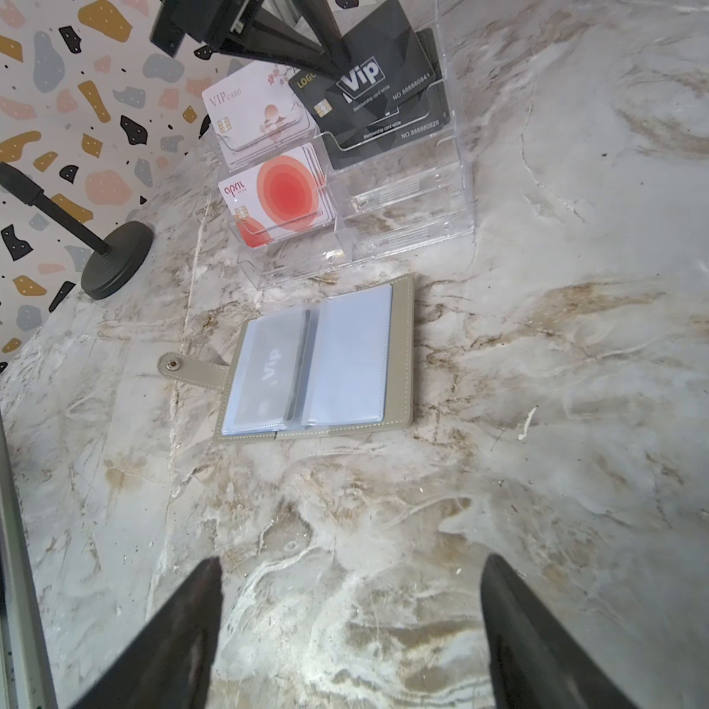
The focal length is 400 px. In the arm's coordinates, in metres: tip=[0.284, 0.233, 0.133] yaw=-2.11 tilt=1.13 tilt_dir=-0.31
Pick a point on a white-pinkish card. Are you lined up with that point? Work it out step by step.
White-pinkish card: at (259, 116)
Going straight down, the gripper lands at: (464, 616)
Gap right in the picture ~ -0.093 m
Gap up in the picture ~ 0.316 m
Picture right, in the arm's axes = (cos(yaw), sin(yaw)) = (cos(-2.11), sin(-2.11)) = (-0.513, -0.858)
Picture up, in the arm's axes = (-sin(yaw), cos(yaw)) = (0.858, -0.513)
Move = gap right * picture right + gap up * picture up = -0.093 * (-0.513, -0.858) + 0.316 * (0.858, -0.513) = (0.319, -0.082) m
Goal = tip + move = (0.284, 0.233) + (0.319, -0.082) = (0.603, 0.151) m
Distance to move = sqrt(0.319**2 + (-0.082)**2) = 0.329 m
Lined up (within 0.02 m)? 0.329 >= 0.02, so no
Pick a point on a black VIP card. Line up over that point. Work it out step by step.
Black VIP card: at (371, 74)
Going straight down, the gripper lands at: (464, 616)
Gap right in the picture ~ 0.008 m (measured in the arm's xy plane; from this camera angle, the point appears left of the landing spot)
Gap up in the picture ~ 0.271 m
Picture right, in the arm's axes = (cos(yaw), sin(yaw)) = (cos(-2.11), sin(-2.11)) = (-0.513, -0.858)
Picture up, in the arm's axes = (-sin(yaw), cos(yaw)) = (0.858, -0.513)
Move = gap right * picture right + gap up * picture up = 0.008 * (-0.513, -0.858) + 0.271 * (0.858, -0.513) = (0.228, -0.146) m
Goal = tip + move = (0.284, 0.233) + (0.228, -0.146) = (0.512, 0.087) m
Distance to move = sqrt(0.228**2 + (-0.146)**2) = 0.271 m
Already lined up (within 0.02 m)? 0.271 >= 0.02, so no
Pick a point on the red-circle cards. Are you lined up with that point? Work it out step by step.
Red-circle cards: at (283, 196)
Going straight down, the gripper lands at: (464, 616)
Gap right in the picture ~ -0.090 m
Gap up in the picture ~ 0.269 m
Picture right, in the arm's axes = (cos(yaw), sin(yaw)) = (cos(-2.11), sin(-2.11)) = (-0.513, -0.858)
Picture up, in the arm's axes = (-sin(yaw), cos(yaw)) = (0.858, -0.513)
Move = gap right * picture right + gap up * picture up = -0.090 * (-0.513, -0.858) + 0.269 * (0.858, -0.513) = (0.277, -0.061) m
Goal = tip + move = (0.284, 0.233) + (0.277, -0.061) = (0.561, 0.172) m
Distance to move = sqrt(0.277**2 + (-0.061)**2) = 0.284 m
Lined up (within 0.02 m)? 0.284 >= 0.02, so no
